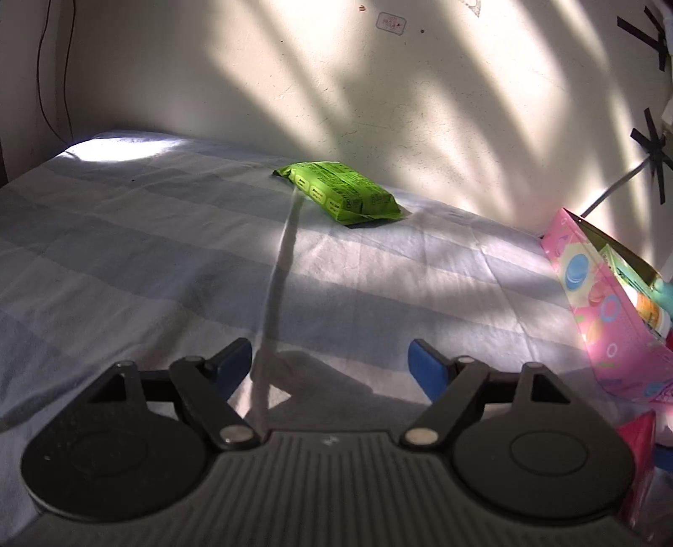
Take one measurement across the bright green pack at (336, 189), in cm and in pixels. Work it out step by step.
True span ≈ 12.5 cm
Edges: (293, 162), (387, 222)
Apparent span = √((387 - 293)² + (222 - 162)²) = 112 px
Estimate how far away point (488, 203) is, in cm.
42.3
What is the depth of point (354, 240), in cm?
28.0
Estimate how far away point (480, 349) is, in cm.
20.7
